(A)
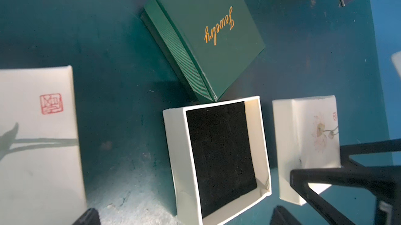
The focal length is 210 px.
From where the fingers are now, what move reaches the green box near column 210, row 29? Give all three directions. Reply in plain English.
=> 1.9 cm to the right, 5.6 cm up and 9.7 cm forward, relative to the hand.
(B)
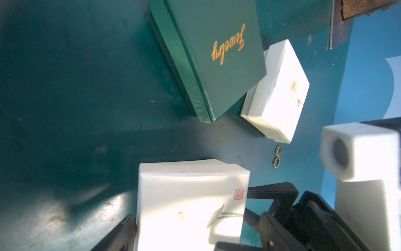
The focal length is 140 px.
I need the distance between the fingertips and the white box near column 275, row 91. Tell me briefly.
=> 13.8 cm, roughly.
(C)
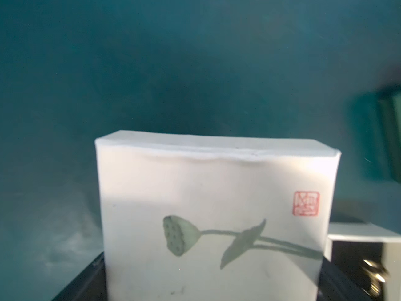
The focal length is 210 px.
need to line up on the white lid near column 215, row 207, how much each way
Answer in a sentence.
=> 0.3 cm to the right and 3.6 cm up should do it.
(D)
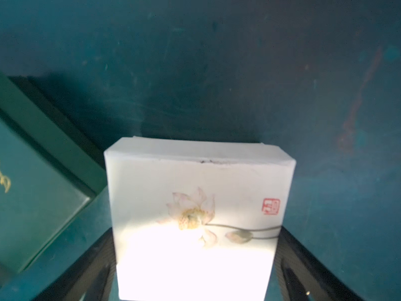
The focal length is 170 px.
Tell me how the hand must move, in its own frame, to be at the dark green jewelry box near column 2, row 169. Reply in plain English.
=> Looks like 9.8 cm to the left, 3.8 cm up and 0.9 cm forward.
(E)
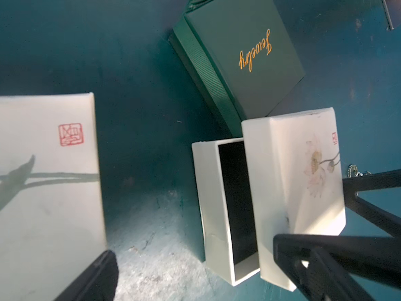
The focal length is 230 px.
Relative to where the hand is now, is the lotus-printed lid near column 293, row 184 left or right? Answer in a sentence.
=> I'm going with right.
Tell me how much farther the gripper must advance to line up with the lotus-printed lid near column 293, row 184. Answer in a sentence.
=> I'd say 3.6 cm.
